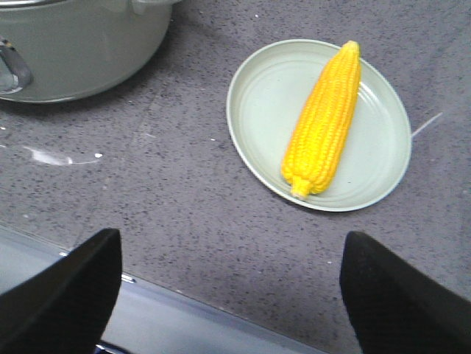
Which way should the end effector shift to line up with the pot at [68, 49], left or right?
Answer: left
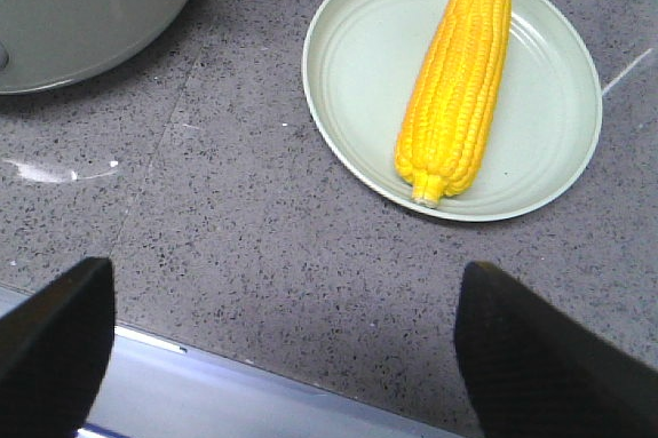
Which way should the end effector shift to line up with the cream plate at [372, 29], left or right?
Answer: right
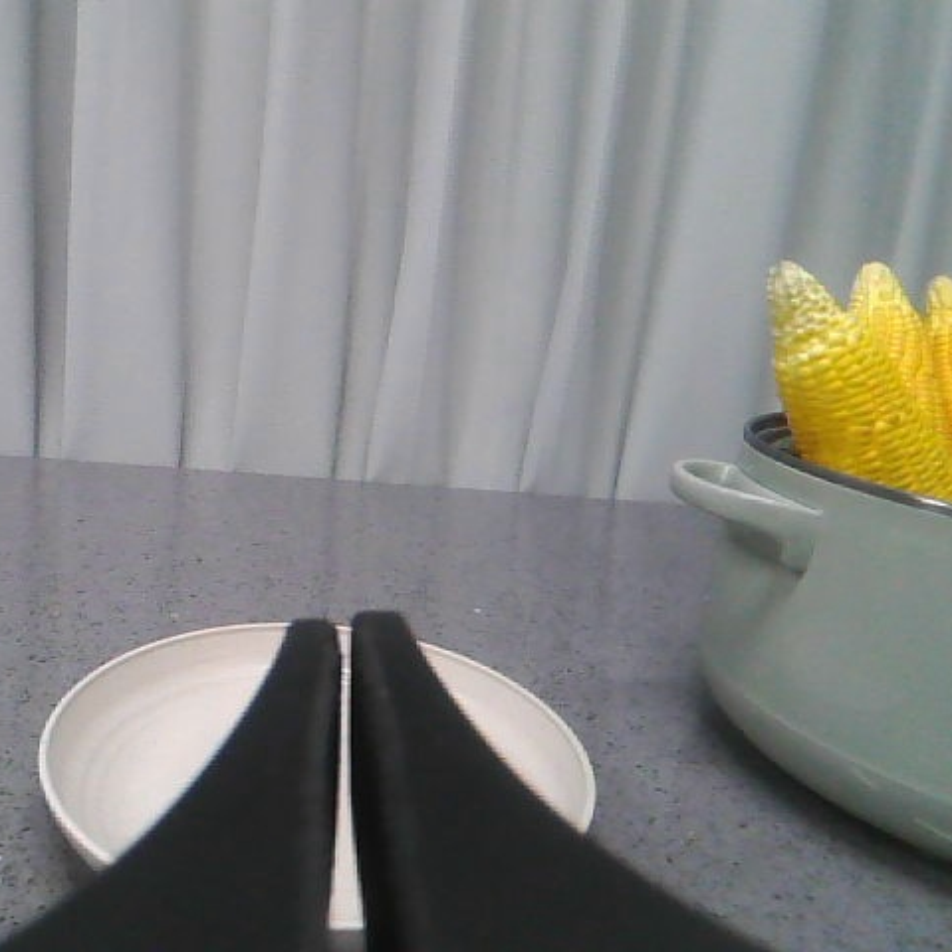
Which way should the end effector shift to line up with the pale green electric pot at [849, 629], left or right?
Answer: right
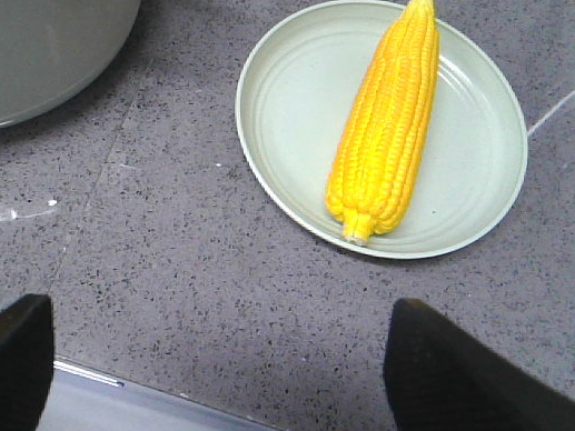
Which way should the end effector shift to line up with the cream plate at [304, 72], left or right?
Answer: right
